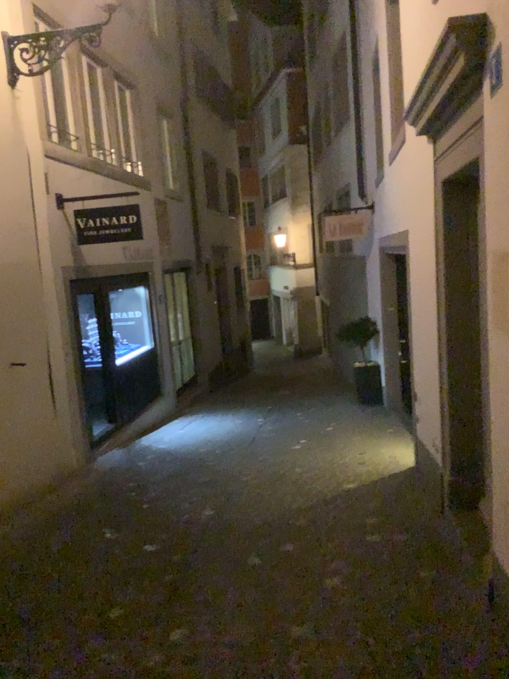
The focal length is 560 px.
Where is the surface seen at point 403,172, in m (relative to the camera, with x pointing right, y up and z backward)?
(1.18, 1.26, -4.40)

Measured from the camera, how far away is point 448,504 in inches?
163

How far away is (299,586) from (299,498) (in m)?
1.55

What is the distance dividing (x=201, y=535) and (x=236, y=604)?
1.04 m

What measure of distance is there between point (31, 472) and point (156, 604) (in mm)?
2150

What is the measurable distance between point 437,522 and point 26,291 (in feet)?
12.3

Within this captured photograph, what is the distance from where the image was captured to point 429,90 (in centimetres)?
296

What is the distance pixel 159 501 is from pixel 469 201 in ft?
11.1

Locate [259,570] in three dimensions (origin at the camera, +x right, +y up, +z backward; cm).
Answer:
(4, -147, -344)

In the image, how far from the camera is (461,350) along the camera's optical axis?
12.7 feet

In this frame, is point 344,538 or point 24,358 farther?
point 24,358

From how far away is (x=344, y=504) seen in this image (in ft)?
14.8

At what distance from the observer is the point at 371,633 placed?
2.66 meters

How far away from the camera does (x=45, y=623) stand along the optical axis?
2916 mm

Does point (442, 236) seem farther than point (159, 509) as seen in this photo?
No

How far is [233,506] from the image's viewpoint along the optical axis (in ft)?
15.2

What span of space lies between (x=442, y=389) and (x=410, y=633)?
71.9 inches

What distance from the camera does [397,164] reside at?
4.50 metres

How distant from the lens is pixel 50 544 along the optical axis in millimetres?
3881

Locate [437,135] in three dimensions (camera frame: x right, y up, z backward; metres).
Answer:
(1.04, 1.11, -3.16)
